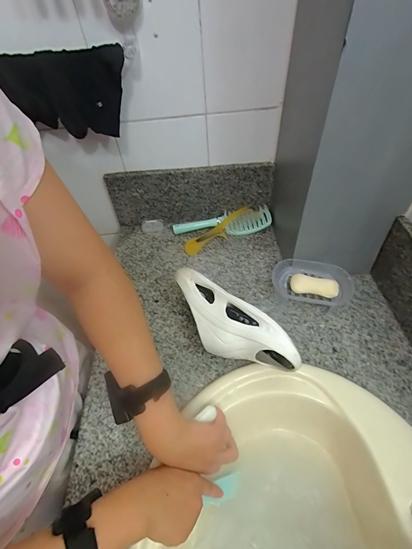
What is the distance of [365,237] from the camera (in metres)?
0.64

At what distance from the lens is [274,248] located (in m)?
0.69

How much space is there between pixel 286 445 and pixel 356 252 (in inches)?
18.33

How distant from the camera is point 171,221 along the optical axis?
0.76m

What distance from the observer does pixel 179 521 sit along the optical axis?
13.30 inches

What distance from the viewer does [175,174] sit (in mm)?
665

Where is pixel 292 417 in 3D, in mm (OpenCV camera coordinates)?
(150, 250, 494)

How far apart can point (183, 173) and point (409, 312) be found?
0.54 m

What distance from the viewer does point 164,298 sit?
24.05 inches

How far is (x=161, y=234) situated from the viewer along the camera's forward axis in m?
0.74

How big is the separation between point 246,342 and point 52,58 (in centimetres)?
54.8

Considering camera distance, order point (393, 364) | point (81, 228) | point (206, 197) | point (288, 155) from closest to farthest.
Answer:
point (81, 228) < point (393, 364) < point (288, 155) < point (206, 197)

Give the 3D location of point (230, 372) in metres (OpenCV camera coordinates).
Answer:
(0.042, 0.171, 0.495)

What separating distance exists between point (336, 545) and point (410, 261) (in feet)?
1.51

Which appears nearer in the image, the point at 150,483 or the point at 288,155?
the point at 150,483

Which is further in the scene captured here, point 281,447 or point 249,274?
point 249,274

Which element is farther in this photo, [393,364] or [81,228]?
[393,364]

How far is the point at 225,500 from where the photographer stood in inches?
17.67

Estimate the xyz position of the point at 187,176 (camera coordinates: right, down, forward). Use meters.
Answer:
(-0.044, -0.231, 0.669)

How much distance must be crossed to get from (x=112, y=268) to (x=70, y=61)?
37.9 centimetres

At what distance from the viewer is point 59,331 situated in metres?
0.46

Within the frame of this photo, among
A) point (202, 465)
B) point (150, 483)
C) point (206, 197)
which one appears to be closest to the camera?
point (150, 483)

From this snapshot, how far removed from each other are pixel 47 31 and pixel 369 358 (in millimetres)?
787
